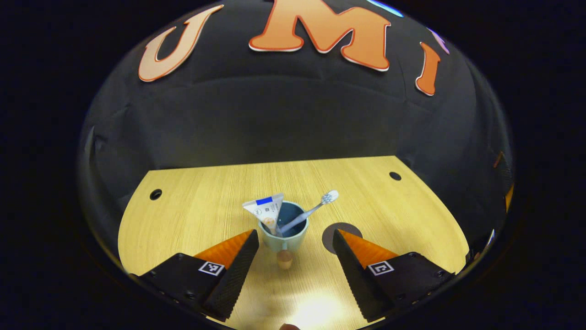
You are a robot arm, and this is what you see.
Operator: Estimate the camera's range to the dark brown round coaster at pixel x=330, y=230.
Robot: About 32.9 centimetres.
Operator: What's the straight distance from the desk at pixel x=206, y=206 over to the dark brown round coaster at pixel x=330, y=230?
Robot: It comes to 35.4 centimetres.
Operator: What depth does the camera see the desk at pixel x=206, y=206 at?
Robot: Roughly 36.3 centimetres from the viewpoint.
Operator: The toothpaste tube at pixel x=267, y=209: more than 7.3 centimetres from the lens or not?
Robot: yes
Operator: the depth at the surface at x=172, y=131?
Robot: The depth is 34.4 centimetres.
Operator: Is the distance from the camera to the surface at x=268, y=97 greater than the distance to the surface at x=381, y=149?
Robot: no
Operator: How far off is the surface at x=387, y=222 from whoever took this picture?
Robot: The surface at x=387, y=222 sits about 34.0 centimetres away.
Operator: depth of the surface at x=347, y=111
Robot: Around 39.8 centimetres.
